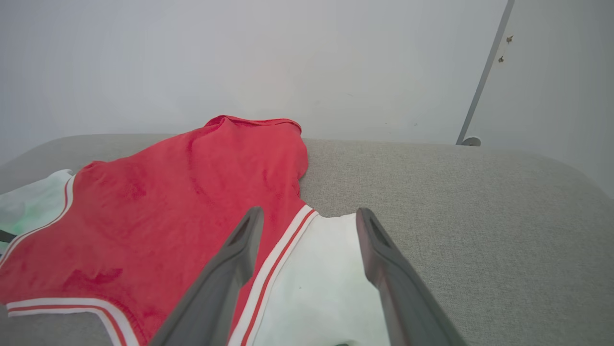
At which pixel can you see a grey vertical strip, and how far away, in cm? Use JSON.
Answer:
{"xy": [484, 72], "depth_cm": 45.4}

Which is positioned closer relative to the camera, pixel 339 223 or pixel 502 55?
pixel 339 223

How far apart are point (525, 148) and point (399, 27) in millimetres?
440

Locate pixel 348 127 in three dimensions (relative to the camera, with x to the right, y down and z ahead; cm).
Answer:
(10.1, -10.3, 55.5)

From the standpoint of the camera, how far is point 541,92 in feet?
1.576

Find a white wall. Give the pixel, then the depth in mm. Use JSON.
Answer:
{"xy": [239, 57], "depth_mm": 492}

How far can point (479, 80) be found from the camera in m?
0.458

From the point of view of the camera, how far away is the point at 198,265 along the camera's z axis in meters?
0.226

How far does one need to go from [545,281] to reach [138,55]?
29.83 inches

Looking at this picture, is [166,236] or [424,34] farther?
[424,34]

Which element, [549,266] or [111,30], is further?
[111,30]

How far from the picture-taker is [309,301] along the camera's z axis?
0.649ft

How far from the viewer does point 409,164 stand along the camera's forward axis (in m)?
0.338

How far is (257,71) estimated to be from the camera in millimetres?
505

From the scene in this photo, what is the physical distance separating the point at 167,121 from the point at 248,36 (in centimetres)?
32.3

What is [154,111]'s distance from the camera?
1.990 ft

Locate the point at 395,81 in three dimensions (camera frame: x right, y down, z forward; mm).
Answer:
(183, -183, 478)

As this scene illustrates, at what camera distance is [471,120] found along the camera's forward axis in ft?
1.771

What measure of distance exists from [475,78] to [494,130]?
0.169 metres
